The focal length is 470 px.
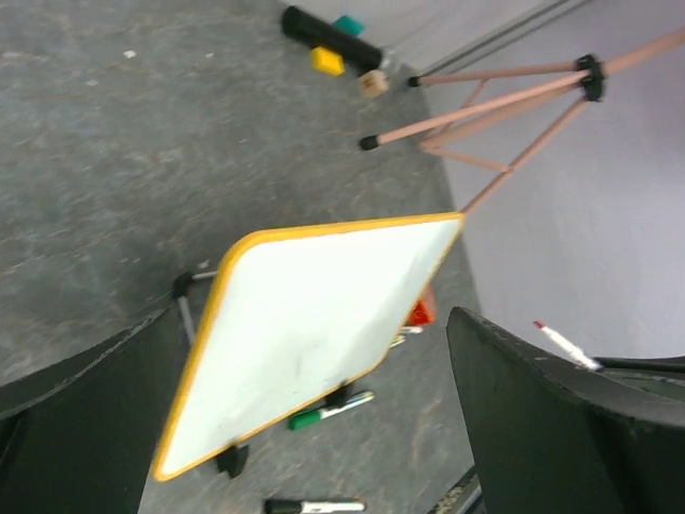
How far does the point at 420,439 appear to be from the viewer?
0.625 metres

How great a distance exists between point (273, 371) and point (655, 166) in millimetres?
706

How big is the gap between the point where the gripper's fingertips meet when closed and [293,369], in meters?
0.242

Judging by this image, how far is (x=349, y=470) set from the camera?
0.506 m

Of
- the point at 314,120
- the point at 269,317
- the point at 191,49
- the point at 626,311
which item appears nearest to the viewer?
the point at 269,317

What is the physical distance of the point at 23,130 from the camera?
0.323 m

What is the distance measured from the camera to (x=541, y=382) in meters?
0.088

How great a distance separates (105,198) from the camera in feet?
1.184

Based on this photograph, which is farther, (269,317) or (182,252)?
(182,252)

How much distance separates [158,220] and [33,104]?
0.125 metres

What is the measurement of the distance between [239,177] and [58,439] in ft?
1.395

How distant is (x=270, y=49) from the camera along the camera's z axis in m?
0.573

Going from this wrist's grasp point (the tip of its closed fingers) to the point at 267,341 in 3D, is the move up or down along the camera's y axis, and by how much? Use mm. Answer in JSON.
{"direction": "down", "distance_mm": 39}

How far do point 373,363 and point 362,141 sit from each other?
32.6cm

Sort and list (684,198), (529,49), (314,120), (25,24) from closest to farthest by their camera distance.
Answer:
(25,24) → (314,120) → (684,198) → (529,49)

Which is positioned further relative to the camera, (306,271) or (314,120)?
(314,120)

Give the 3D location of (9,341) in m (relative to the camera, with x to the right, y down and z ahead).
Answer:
(-0.216, 0.055, 0.287)

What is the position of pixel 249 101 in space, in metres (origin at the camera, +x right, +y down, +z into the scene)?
(-0.106, -0.177, 0.523)

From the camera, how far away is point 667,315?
29.60 inches

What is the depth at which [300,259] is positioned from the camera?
28.4 cm

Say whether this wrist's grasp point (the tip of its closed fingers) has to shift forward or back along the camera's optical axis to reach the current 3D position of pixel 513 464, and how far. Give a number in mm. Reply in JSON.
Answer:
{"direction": "back", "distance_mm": 48}

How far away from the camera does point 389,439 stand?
57.4 centimetres

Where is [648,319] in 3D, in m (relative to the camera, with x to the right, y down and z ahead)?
(0.491, 0.101, 0.767)

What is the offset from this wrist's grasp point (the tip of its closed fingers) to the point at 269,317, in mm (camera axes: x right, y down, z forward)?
(-38, 20, 149)

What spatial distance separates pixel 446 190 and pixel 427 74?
0.767 feet

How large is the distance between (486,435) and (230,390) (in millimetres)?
238

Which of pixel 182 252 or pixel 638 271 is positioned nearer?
pixel 182 252
